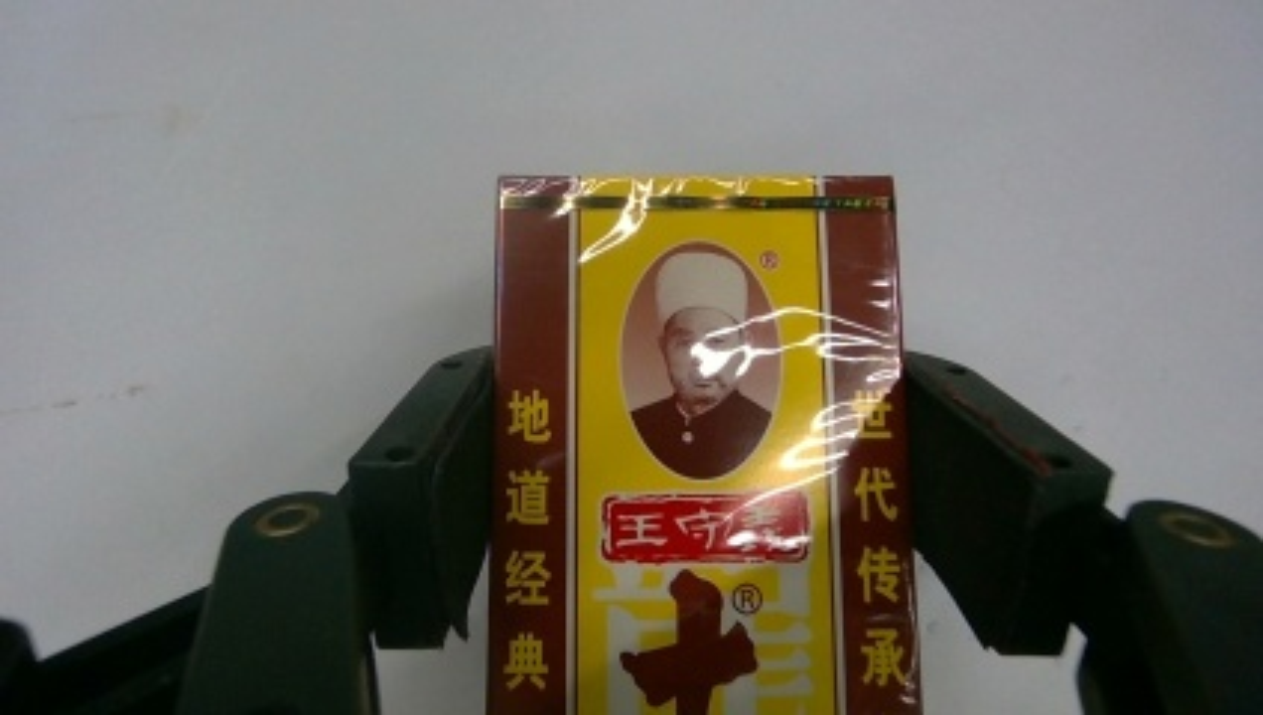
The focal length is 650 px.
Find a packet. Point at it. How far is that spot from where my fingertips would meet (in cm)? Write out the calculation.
Where the fingertips would meet: at (687, 400), depth ≈ 11.4 cm
Packet: at (704, 591), depth ≈ 8.3 cm
Forward = object depth - fingertip depth = 8.3 - 11.4 = -3.1 cm
Right of the fingertips ≈ 0.0 cm
Down from the fingertips ≈ 2.2 cm
Distance = sqrt(forward^2 + right^2 + down^2) = sqrt((-3.1)^2 + 0.0^2 + 2.2^2) = 3.8 cm
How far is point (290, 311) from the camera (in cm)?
14.1
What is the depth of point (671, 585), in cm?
8.3
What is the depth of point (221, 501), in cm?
12.7
